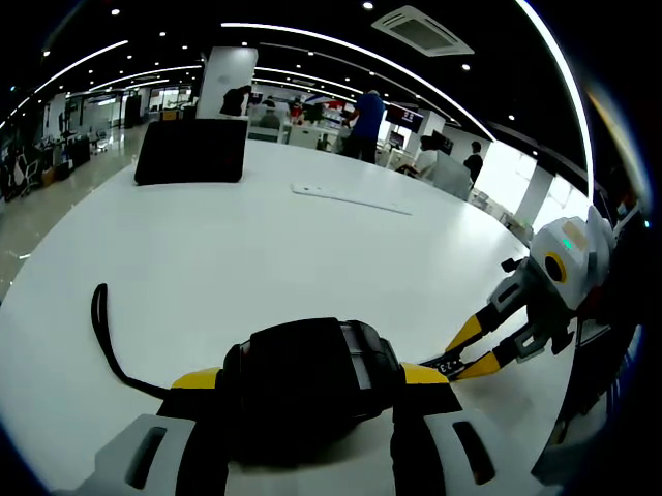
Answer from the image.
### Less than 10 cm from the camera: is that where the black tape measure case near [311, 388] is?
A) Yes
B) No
A

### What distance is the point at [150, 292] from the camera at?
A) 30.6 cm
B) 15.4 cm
B

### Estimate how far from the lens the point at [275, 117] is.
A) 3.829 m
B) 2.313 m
B

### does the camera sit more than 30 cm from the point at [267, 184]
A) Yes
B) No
A

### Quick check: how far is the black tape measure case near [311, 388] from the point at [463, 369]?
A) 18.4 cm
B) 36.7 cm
A

